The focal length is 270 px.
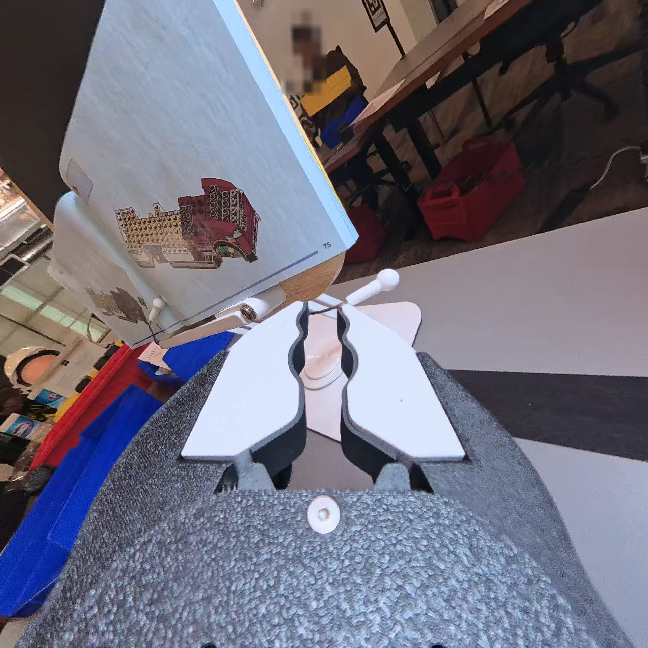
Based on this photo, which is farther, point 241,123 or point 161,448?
point 241,123

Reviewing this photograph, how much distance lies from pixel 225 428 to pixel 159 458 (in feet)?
0.050

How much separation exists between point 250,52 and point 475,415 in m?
0.140

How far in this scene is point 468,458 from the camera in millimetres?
63

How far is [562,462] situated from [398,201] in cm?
240.7

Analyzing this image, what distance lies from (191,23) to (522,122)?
2.251 m

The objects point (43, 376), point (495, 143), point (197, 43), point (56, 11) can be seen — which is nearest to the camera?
point (197, 43)

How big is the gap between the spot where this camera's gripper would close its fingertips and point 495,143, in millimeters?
1634

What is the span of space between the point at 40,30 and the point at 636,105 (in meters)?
2.019

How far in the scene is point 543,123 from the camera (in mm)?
1549

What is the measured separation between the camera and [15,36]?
0.483ft

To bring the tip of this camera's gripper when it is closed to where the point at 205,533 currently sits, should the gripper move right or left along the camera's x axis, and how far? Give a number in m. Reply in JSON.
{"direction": "left", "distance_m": 0.020}

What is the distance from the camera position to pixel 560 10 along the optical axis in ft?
2.741

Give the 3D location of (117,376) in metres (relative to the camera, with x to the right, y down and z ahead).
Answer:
(-0.548, 0.139, 0.721)

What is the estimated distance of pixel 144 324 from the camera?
0.286 m

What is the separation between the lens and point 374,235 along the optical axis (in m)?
1.899

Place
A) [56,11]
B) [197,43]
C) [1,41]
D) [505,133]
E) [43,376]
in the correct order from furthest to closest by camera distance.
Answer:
[505,133] > [43,376] > [1,41] > [56,11] > [197,43]

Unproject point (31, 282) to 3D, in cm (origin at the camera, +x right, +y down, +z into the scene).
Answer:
(-521.8, -73.9, 485.7)

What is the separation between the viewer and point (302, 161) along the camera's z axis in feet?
0.358

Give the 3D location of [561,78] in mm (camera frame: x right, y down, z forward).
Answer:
(1213, -1254, 1387)

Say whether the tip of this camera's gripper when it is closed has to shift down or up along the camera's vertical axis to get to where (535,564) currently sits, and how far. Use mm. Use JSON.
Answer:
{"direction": "down", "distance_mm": 49}

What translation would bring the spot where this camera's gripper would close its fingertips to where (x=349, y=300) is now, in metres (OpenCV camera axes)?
(0.015, -0.005, 0.014)

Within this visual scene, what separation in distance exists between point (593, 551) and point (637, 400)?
0.269 ft

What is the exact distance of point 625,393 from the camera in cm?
15.4

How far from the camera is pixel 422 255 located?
62.42 inches

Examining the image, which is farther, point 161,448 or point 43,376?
point 43,376

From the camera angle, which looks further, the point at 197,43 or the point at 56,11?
the point at 56,11
